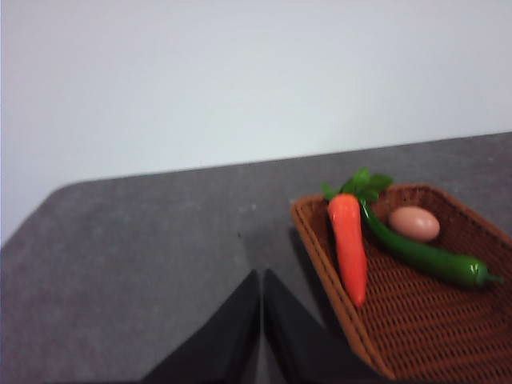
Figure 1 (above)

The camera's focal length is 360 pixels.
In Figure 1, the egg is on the right.
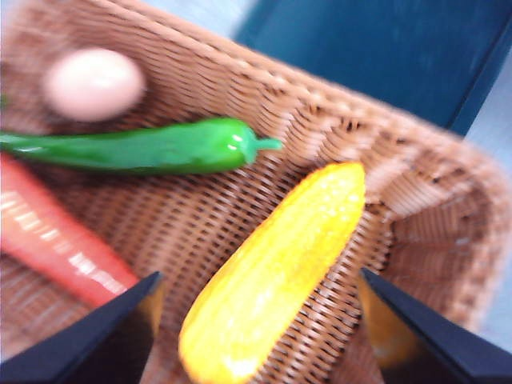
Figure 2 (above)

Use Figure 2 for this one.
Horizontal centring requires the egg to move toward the right.
